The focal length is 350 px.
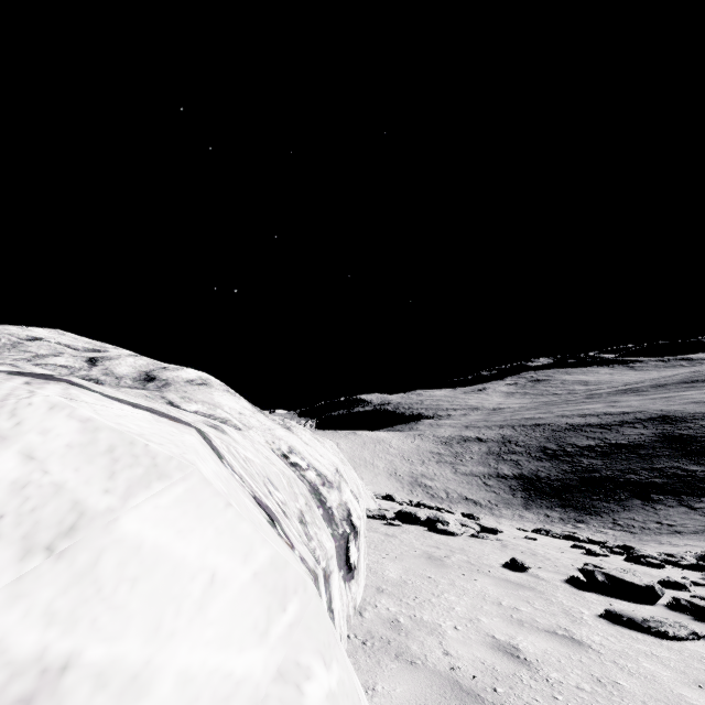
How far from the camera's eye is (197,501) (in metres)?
1.23

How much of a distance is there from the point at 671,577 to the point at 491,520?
161 ft

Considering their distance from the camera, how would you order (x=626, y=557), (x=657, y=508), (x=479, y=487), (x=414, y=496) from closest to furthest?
(x=626, y=557) → (x=657, y=508) → (x=414, y=496) → (x=479, y=487)

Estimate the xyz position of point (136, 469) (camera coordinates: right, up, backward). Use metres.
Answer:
(-0.76, -0.41, -1.24)

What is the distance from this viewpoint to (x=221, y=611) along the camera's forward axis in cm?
101

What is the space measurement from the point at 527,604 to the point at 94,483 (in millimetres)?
6557

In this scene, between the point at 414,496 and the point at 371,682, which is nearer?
the point at 371,682

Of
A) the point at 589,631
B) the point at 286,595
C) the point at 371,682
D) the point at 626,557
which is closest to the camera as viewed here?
the point at 286,595

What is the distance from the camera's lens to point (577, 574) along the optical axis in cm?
802

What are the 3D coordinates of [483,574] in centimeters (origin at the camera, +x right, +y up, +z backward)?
(255, -433, -688)

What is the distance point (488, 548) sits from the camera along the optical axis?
9.88 meters

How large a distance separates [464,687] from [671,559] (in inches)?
530

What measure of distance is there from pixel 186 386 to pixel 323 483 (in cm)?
240

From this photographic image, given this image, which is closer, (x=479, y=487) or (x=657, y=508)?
(x=657, y=508)

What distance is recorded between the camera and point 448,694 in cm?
300

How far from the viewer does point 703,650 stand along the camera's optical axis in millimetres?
4477

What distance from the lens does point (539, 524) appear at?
48938mm

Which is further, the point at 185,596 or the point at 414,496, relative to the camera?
the point at 414,496

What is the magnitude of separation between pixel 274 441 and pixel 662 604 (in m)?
7.66

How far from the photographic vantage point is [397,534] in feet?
32.7

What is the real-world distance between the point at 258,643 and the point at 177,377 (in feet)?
16.0

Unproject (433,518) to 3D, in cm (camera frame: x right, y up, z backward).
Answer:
(292, -598, -1271)

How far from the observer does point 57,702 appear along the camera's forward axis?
0.73 m
